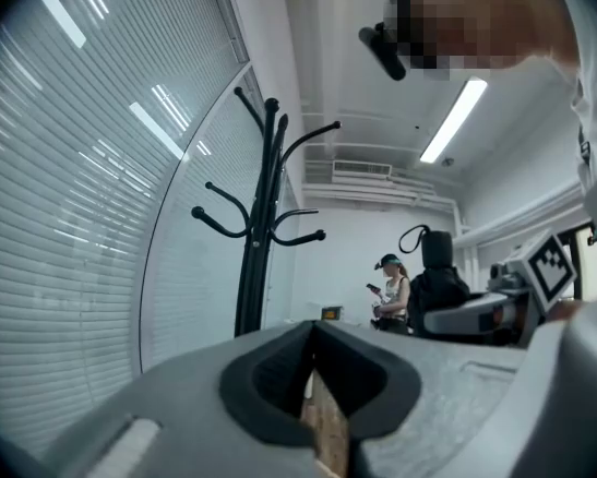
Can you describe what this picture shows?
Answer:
A wide-angle view from a gripper shows a white room with a black coat rack beside a glass wall with blinds, a person standing in the background, and ceiling lights overhead.
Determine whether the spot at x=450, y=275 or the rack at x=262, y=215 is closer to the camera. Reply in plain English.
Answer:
From the camera's viewpoint, the closer of the spot at x=450, y=275 and the rack at x=262, y=215 is the spot at x=450, y=275.
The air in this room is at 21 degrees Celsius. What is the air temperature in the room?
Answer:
The air in the room is at 21 degrees Celsius.
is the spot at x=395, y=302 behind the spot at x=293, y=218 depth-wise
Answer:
no
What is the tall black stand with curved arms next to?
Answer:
A glass wall with blinds
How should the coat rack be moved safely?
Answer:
Grip it by its central pole rather than by a hook, and keep it upright so it doesn't tip over.
